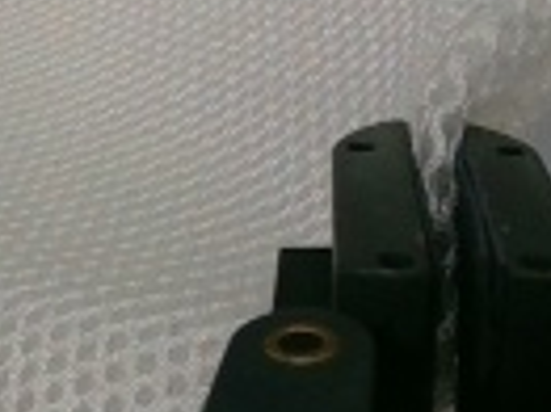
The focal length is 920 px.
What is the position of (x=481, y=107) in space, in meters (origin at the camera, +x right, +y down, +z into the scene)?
(0.025, -0.012, 0.111)

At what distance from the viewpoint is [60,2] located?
0.669 feet

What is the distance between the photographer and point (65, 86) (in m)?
0.19

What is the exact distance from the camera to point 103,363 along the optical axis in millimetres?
126

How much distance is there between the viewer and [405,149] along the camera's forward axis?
0.10 meters

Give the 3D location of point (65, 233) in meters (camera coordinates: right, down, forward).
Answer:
(-0.036, 0.005, 0.164)

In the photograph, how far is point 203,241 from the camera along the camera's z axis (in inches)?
6.10

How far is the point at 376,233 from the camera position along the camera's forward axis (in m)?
0.09

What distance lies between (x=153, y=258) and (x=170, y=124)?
35mm

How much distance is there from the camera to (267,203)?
0.526 feet

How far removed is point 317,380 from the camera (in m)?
0.07

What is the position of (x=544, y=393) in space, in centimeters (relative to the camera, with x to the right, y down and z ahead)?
(2.3, 1.6, 7.6)

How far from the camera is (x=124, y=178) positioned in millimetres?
173
